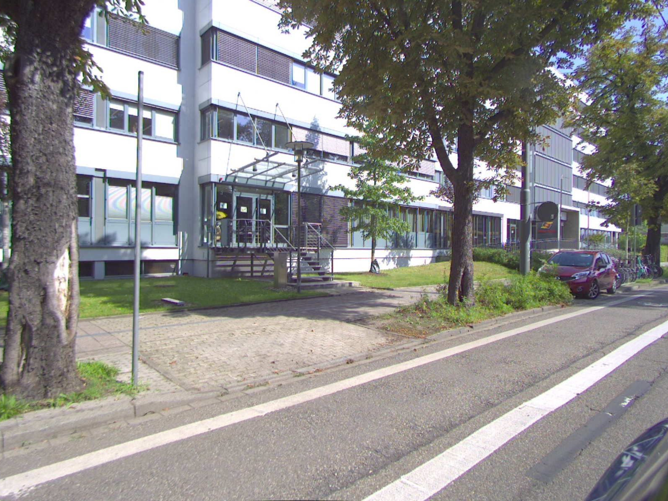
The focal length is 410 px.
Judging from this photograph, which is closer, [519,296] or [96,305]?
[96,305]

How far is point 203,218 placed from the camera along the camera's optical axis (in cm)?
1738

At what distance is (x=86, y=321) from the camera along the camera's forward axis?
753cm

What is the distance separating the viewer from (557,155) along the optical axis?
46607 mm

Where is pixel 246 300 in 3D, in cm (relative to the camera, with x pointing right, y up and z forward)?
(-225, -123, 1050)

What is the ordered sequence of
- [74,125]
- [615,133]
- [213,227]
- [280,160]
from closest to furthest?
[74,125] < [213,227] < [280,160] < [615,133]

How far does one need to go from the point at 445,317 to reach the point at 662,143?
21.0 meters

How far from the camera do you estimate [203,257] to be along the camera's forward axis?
55.8 feet

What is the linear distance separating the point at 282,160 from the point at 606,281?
13.2 meters

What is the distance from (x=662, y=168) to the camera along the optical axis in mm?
23050

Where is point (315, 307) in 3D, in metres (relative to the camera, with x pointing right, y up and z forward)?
(-0.46, -1.31, 9.93)

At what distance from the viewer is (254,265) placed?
18110 millimetres

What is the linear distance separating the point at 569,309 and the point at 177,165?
1491 cm

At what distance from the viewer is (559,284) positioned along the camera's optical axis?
39.9 ft

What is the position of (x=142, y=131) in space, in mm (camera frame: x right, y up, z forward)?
(-2174, 1305, 4551)

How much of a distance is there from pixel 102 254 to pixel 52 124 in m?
13.0

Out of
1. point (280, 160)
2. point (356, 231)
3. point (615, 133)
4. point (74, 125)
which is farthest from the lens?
point (615, 133)

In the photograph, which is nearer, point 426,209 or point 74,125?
point 74,125

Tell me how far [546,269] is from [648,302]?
2511 millimetres

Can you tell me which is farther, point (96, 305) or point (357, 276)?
point (357, 276)

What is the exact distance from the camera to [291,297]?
11.4 m

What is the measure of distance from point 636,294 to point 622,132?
15899 mm

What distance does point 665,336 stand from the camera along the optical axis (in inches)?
289
